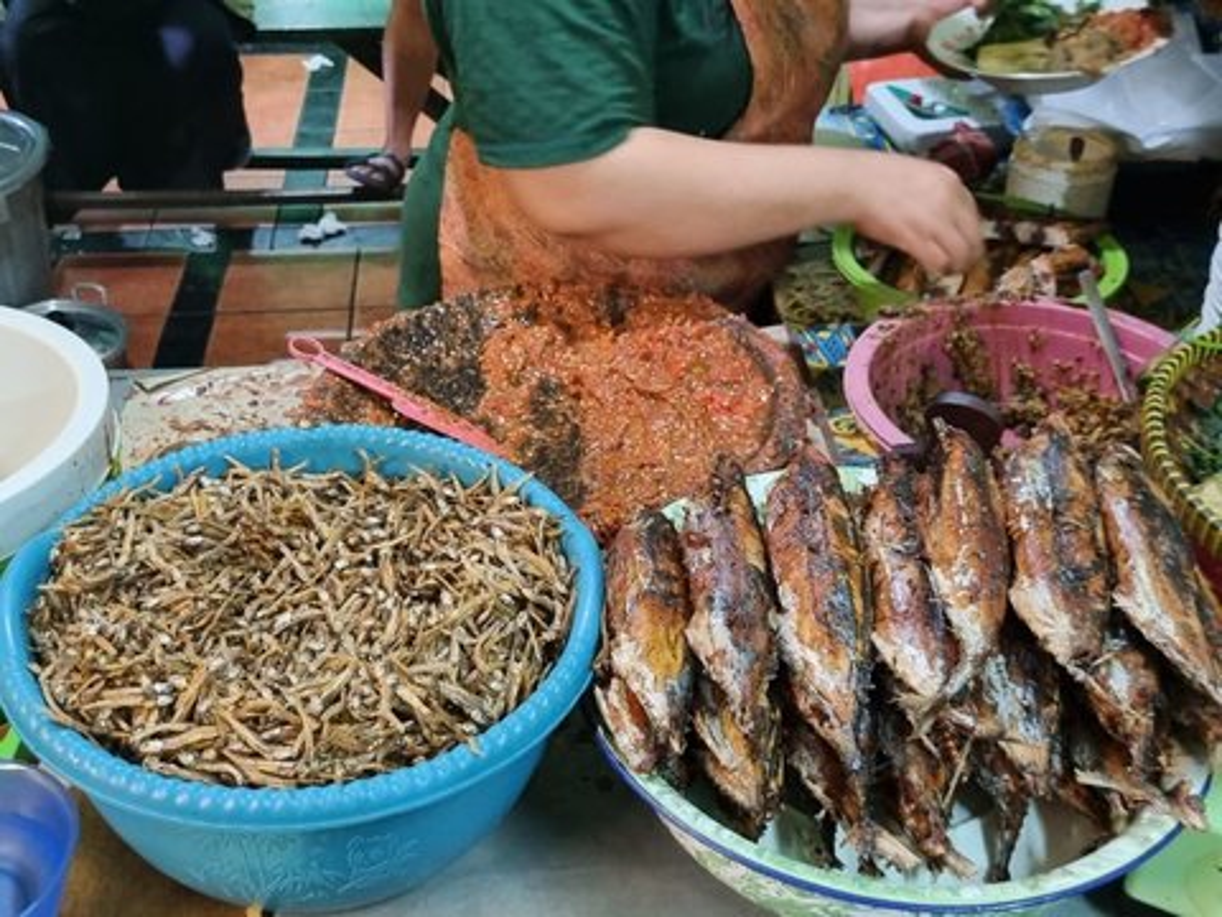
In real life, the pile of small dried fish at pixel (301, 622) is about 0.36 m long.
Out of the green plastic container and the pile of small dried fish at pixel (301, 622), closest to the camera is the pile of small dried fish.
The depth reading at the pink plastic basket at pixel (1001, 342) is 1.68 m.
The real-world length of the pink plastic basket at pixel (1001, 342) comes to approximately 0.28 m.
